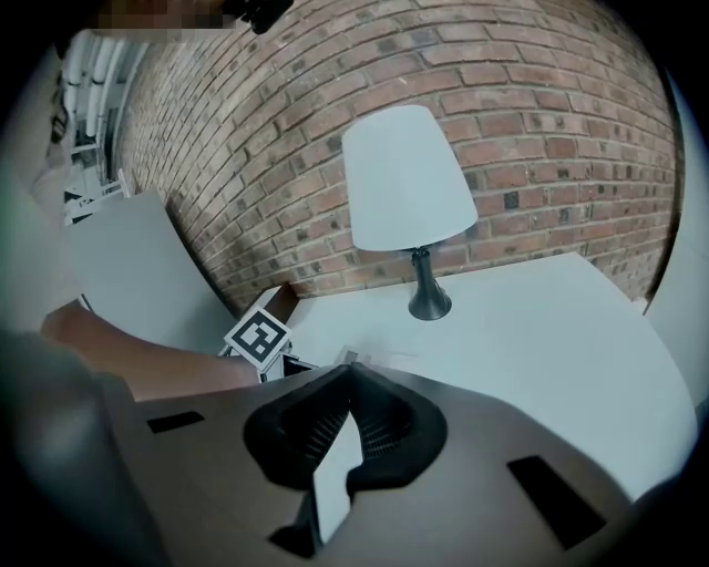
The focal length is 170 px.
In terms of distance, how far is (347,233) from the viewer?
1.467ft

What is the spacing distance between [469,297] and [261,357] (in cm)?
41.9

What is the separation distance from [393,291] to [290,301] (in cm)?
37.1

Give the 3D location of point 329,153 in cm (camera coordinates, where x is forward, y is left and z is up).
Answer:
(33.8, 5.6, 30.6)

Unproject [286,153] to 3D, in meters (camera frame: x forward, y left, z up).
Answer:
(0.353, 0.173, 0.334)

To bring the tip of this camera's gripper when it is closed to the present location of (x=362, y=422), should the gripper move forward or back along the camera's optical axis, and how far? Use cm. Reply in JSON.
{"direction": "back", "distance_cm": 2.6}

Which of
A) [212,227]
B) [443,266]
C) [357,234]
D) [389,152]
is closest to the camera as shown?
[389,152]

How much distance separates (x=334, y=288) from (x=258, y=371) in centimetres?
41.6

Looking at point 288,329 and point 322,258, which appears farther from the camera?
point 322,258

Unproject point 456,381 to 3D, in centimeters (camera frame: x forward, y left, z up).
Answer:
(21.8, -16.6, -15.9)

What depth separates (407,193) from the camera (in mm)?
182

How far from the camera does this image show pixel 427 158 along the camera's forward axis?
0.167 meters

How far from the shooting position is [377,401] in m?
0.071

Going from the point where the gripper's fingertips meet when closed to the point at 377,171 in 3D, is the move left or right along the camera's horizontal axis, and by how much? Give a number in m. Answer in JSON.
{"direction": "right", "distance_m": 0.038}

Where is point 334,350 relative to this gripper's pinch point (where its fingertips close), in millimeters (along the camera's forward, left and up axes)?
(268, 38, -108)

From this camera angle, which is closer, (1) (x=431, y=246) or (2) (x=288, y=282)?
(1) (x=431, y=246)

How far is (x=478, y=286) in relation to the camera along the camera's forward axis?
357mm

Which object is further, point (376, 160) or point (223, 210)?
point (223, 210)

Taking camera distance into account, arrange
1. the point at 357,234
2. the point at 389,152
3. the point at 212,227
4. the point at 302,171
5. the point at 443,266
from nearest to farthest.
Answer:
1. the point at 389,152
2. the point at 357,234
3. the point at 302,171
4. the point at 443,266
5. the point at 212,227

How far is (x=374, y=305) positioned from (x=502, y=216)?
1.322 feet

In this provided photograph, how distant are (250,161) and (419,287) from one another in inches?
22.59

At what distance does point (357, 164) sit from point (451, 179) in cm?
12.8

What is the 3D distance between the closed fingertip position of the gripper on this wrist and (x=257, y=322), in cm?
15.1

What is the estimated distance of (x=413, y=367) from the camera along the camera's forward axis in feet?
0.890

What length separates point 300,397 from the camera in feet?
0.193

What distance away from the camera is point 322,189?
0.394 metres

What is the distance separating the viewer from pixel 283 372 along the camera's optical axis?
18.1cm
